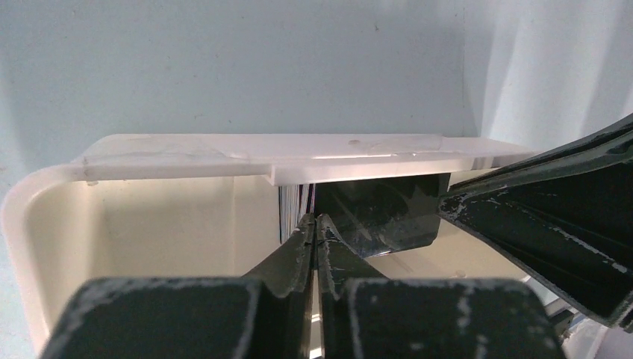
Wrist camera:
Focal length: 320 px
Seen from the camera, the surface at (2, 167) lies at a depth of 12.2 cm.
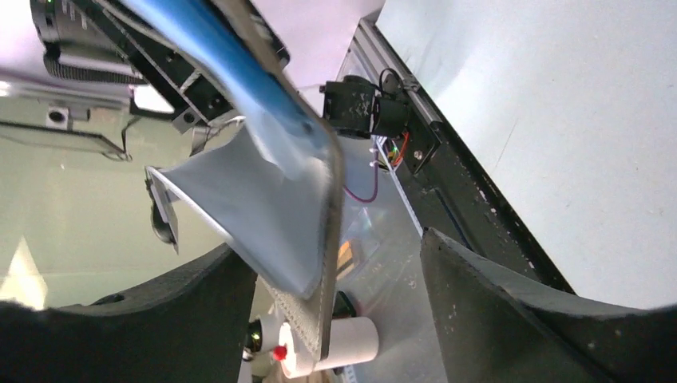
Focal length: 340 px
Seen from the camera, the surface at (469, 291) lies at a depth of 9.3 cm.
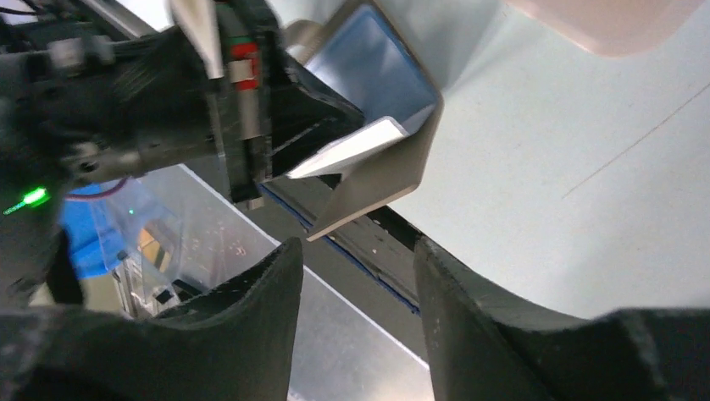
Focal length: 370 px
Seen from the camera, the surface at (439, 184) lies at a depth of 26.0 cm.
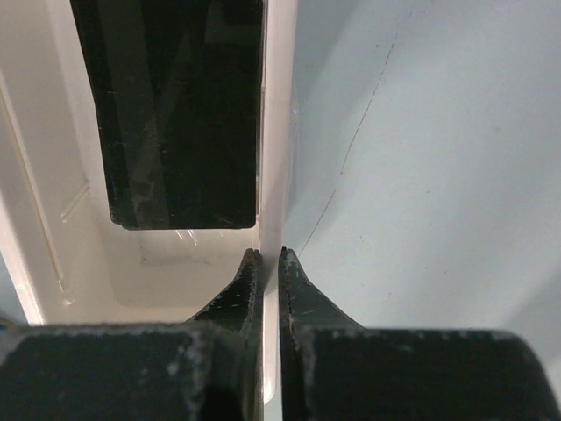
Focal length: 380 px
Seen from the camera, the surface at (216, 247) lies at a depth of 19.6 cm.
